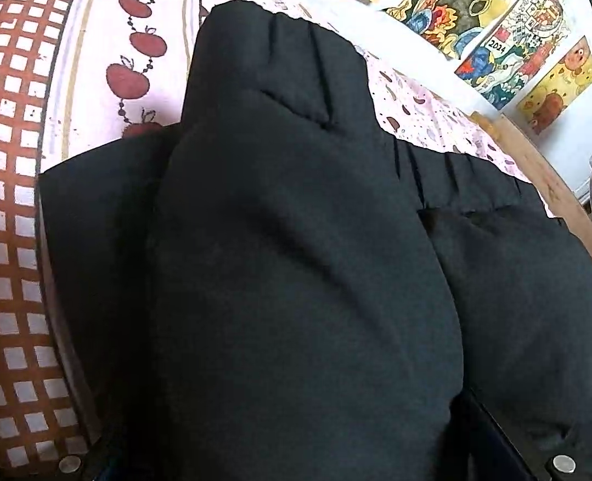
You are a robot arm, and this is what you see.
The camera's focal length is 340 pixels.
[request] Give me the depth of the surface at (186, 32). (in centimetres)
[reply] approx. 13.6 centimetres
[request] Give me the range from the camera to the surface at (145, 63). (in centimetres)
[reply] approx. 11.1 centimetres
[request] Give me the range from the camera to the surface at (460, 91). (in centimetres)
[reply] approx. 68.5 centimetres
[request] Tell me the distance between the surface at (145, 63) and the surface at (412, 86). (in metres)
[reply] approx. 0.390 metres
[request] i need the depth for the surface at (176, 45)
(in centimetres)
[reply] approx. 12.8 centimetres
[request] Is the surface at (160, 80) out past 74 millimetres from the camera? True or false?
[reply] true
